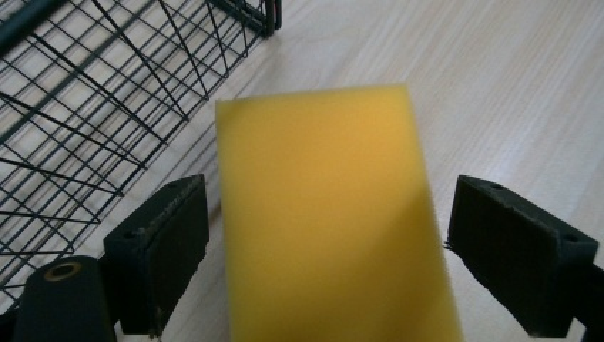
lens-to-spot at <104, 134> distance:
13 cm
range to the spot at <477, 124>:
14 cm
the spot at <228, 73> to the spot at <334, 70> straight line:
5 cm
estimated 3D distance, the spot at <564, 116> to the spot at <14, 171>:
24 cm
estimated 3D distance, the spot at <477, 124> to the spot at <104, 134>:
17 cm
the spot at <228, 73> range from camera:
14 cm
closer: the spot at <564, 116> or the spot at <14, 171>:
the spot at <14, 171>
lens-to-spot at <269, 89> distance:
14 cm
